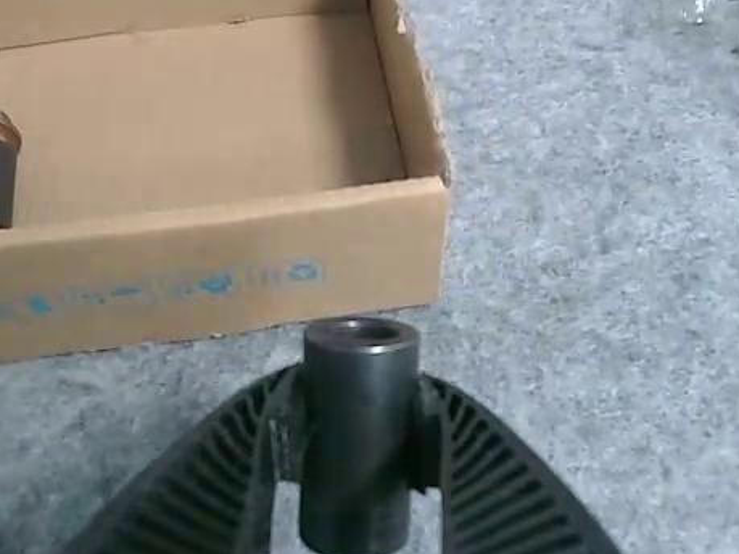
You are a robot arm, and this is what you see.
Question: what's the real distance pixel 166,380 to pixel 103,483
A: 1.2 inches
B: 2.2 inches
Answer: A

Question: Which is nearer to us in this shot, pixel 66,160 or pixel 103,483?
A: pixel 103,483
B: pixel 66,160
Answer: A

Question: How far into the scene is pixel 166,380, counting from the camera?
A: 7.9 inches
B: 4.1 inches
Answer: A

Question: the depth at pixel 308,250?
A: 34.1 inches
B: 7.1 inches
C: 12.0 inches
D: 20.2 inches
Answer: B

